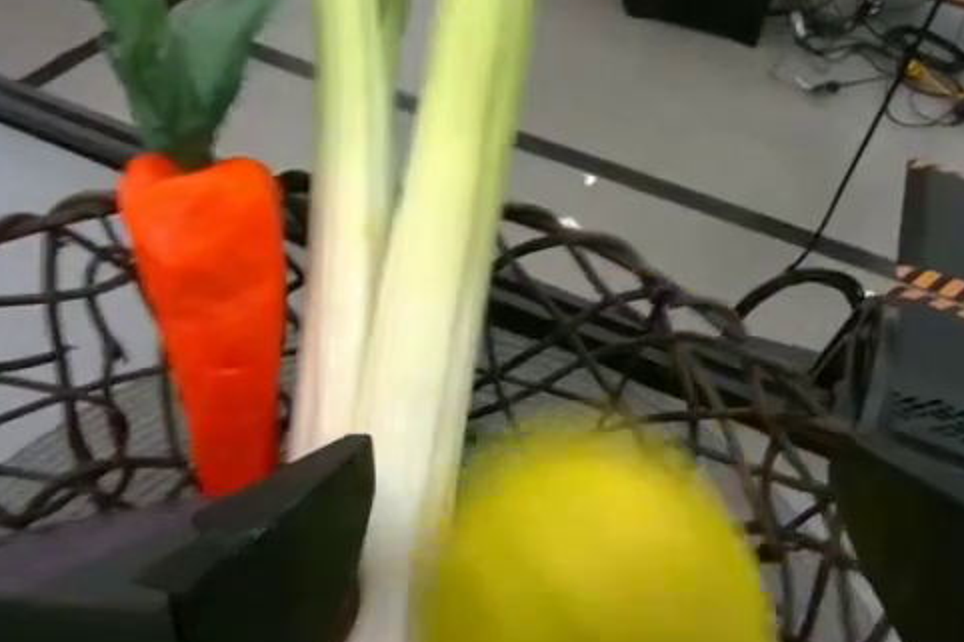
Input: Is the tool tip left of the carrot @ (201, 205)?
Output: no
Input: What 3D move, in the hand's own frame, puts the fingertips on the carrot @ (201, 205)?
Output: left 0.090 m, then up 0.034 m, then forward 0.057 m
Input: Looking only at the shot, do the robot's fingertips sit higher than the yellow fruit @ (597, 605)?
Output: yes
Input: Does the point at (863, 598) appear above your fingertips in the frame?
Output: no
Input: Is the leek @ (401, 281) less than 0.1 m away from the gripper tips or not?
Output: yes
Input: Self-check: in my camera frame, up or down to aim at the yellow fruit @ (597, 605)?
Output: down
